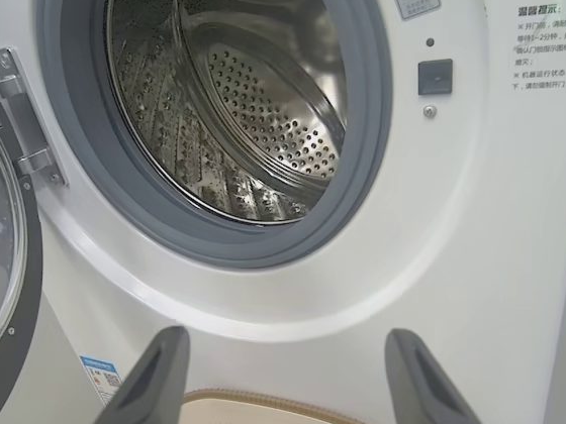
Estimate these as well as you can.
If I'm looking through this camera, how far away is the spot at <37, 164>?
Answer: 50 cm
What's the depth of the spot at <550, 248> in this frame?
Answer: 33 cm
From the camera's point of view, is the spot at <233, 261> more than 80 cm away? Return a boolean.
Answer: False
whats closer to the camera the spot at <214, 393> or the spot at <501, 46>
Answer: The spot at <501, 46>
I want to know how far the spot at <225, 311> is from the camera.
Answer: 52 cm
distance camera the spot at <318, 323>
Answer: 46 cm
